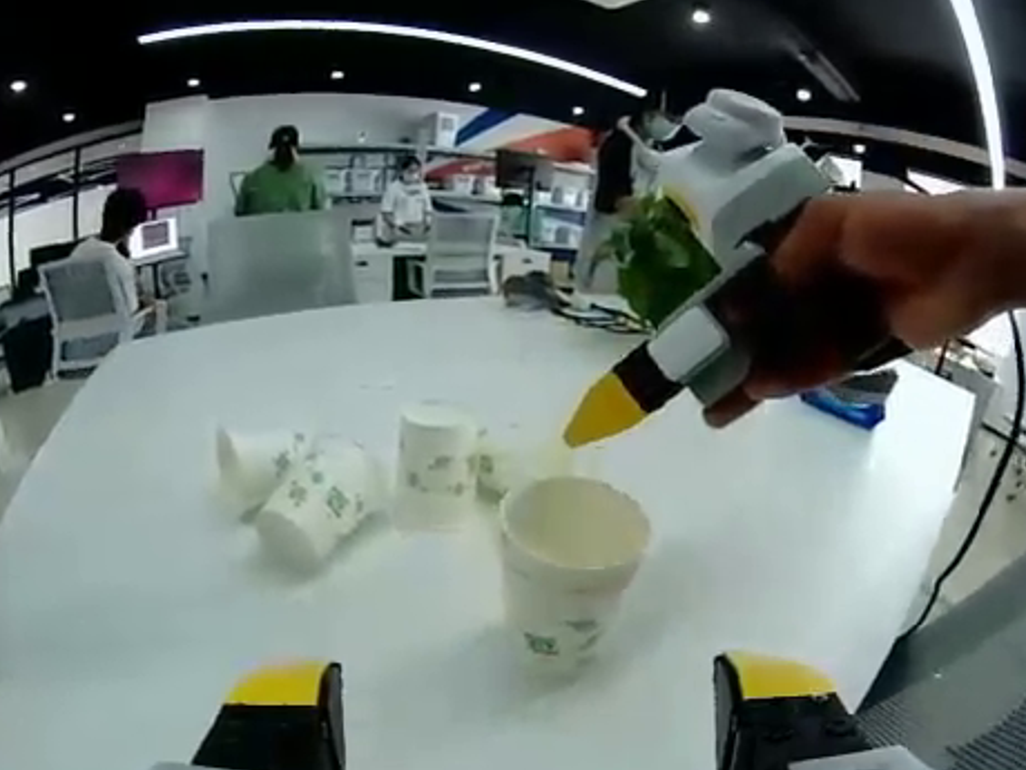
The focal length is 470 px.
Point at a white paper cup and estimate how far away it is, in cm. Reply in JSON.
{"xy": [572, 534], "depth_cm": 24.5}
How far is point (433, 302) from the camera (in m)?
1.167
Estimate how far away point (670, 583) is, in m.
0.325
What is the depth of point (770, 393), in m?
0.210
